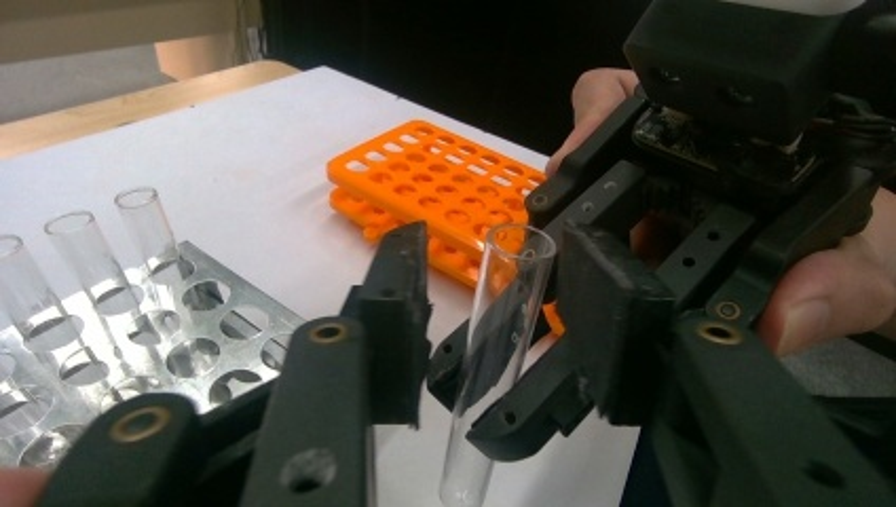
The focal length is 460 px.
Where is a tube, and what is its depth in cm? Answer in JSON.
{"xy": [518, 258], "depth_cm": 8.9}
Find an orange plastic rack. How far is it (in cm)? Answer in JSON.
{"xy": [419, 174], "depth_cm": 35.0}
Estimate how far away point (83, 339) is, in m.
0.173
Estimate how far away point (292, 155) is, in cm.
43.3
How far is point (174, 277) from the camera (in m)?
0.202
